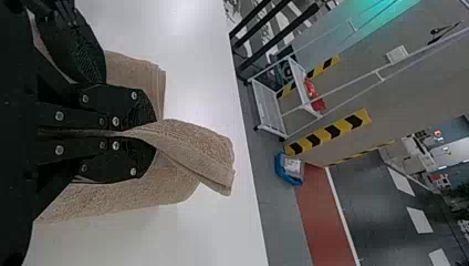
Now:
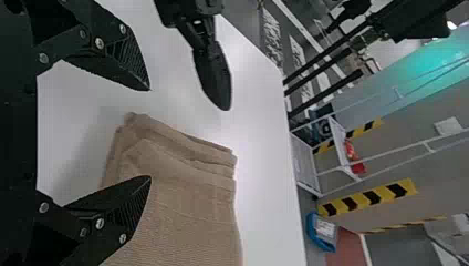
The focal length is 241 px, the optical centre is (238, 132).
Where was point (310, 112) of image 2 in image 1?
[271, 57]
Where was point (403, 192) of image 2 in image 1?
[359, 122]
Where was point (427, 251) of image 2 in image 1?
[384, 175]
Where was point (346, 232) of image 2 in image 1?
[312, 167]
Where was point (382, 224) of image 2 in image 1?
[342, 155]
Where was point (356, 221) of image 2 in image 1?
[320, 155]
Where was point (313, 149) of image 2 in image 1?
[277, 93]
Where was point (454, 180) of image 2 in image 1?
[401, 104]
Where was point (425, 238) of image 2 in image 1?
[381, 164]
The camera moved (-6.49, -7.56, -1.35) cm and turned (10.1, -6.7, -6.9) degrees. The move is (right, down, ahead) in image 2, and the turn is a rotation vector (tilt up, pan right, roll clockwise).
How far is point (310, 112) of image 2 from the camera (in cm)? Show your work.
Match in image 1: (271, 57)
Lens distortion: small
With the camera's turn undone = (271, 57) rotated by (-10.1, 6.7, 6.9) degrees = (305, 106)
Shift in y = 106 − 112 = -6 px, too small to triangulate
Depth ≈ 288.7 cm
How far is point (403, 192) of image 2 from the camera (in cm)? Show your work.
Match in image 1: (359, 122)
Lens distortion: small
With the camera's turn undone = (359, 122) rotated by (-10.1, 6.7, 6.9) degrees = (396, 183)
Shift in y = 183 − 192 = -9 px, too small to triangulate
Depth ≈ 179.5 cm
